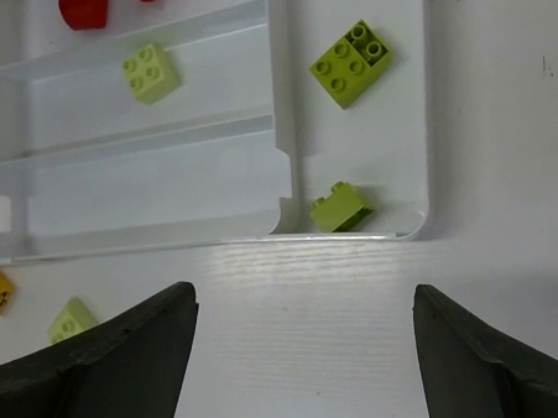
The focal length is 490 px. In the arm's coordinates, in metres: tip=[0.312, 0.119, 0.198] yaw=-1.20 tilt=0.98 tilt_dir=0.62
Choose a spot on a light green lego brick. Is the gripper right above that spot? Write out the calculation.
Light green lego brick: at (76, 319)
Going straight down, the gripper lands at: (410, 279)
Error right in the image ≈ -0.265 m
Error up in the image ≈ -0.036 m
Image right, in the arm's axes = (cos(yaw), sin(yaw)) = (cos(-1.20), sin(-1.20)) = (0.362, -0.932)
Image up, in the arm's axes = (-sin(yaw), cos(yaw)) = (0.932, 0.362)
Move = error right * image right + error up * image up = -0.265 * (0.362, -0.932) + (-0.036) * (0.932, 0.362) = (-0.129, 0.234) m
Goal = tip + move = (0.312, 0.119) + (-0.129, 0.234) = (0.183, 0.353) m
Length of the move = sqrt((-0.129)^2 + 0.234^2) = 0.267 m
Lined up (within 0.02 m)? 0.267 >= 0.02, so no
